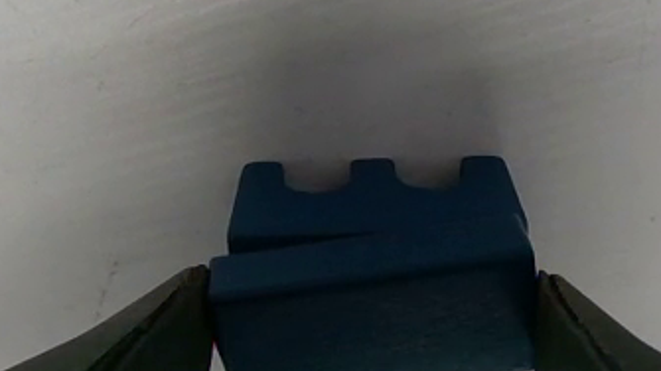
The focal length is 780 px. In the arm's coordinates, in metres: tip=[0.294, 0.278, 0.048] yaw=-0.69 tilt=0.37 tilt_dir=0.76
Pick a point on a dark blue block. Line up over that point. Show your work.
Dark blue block: at (275, 216)
Going straight down, the gripper lands at: (376, 293)
Offset right in the picture ≈ -0.020 m
Offset up in the picture ≈ 0.009 m
Picture right, in the arm's axes = (cos(yaw), sin(yaw)) = (cos(-0.69), sin(-0.69)) = (0.771, -0.637)
Picture up, in the arm's axes = (-sin(yaw), cos(yaw)) = (0.637, 0.771)
Move = offset right × picture right + offset up × picture up = -0.020 × (0.771, -0.637) + 0.009 × (0.637, 0.771) = (-0.010, 0.020) m
Goal = tip + move = (0.294, 0.278) + (-0.010, 0.020) = (0.284, 0.298) m
Length of the move = √((-0.010)² + 0.020²) = 0.022 m
Lined up already (within 0.02 m)? 0.022 ≥ 0.02, so no
